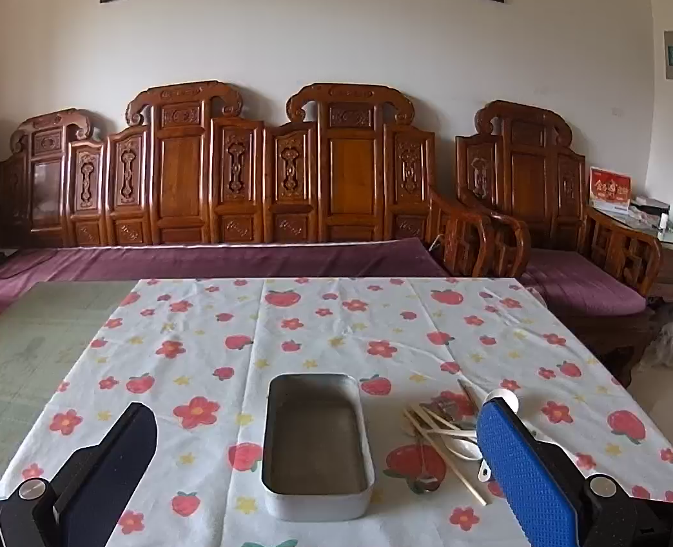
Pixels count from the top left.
the point at x=302, y=488 depth estimate	417mm
farthest of the point at x=543, y=389 and the point at x=490, y=248	the point at x=490, y=248
the point at x=577, y=282 camera range	1244mm
depth to the point at x=327, y=310	830mm
true distance the point at x=580, y=157 to the point at x=577, y=282	752mm
the point at x=272, y=122 depth (from camera)	1547mm
the point at x=580, y=157 camera range	1595mm
